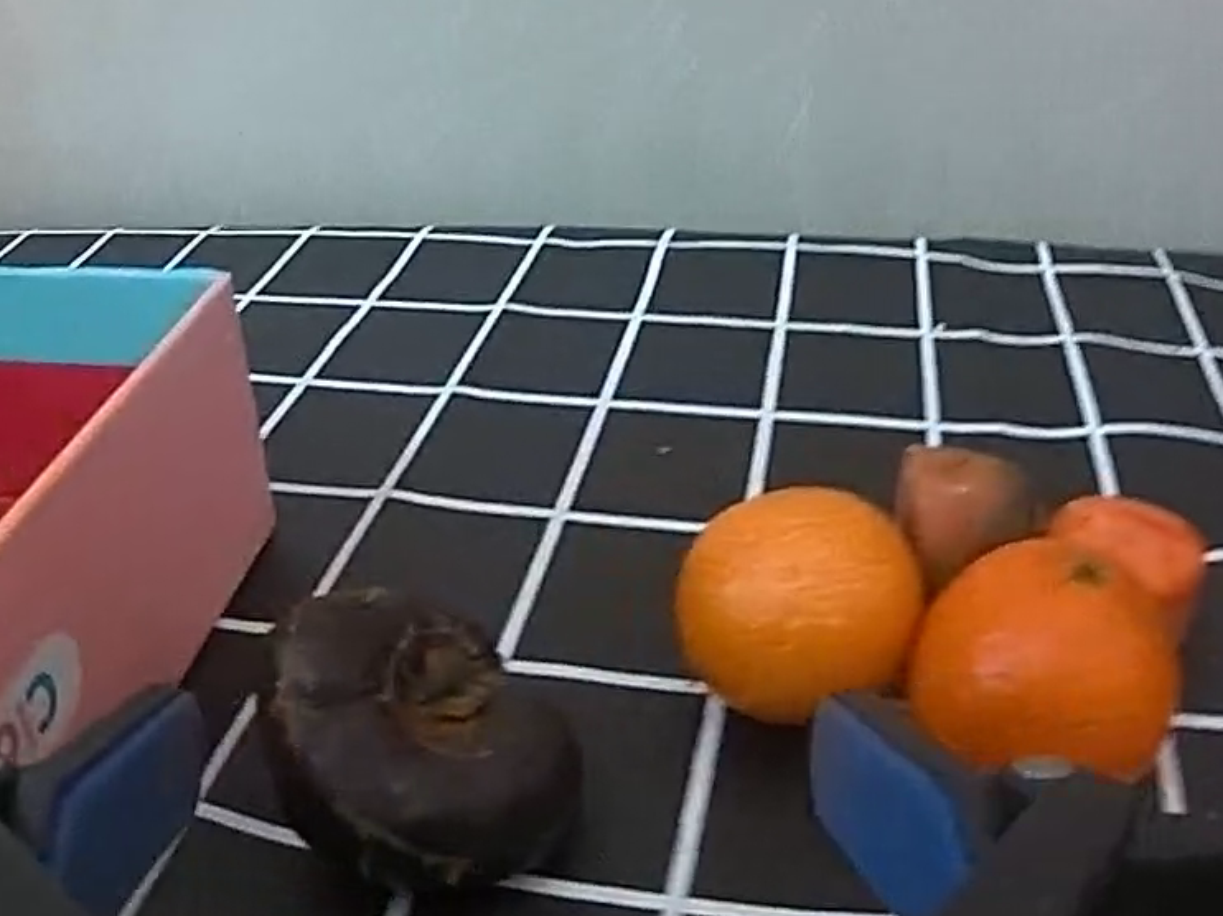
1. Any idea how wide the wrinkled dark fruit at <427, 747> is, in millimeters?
about 45 mm
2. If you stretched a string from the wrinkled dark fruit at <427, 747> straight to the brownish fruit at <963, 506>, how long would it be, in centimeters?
about 9.8 cm
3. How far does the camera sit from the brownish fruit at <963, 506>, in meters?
about 0.197 m
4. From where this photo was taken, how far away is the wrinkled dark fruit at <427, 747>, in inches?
about 6.5 in
